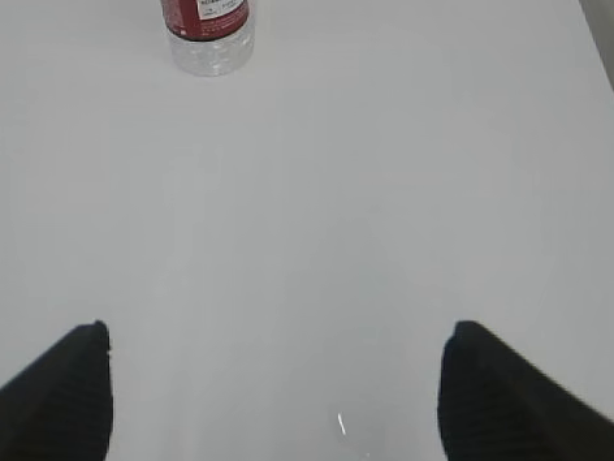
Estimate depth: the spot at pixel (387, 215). About 404mm.
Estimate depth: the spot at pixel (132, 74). About 478mm.
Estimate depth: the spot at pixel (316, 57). About 489mm.
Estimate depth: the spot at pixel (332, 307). About 367mm.
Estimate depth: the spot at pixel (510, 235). About 397mm.
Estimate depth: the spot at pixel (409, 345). About 355mm.
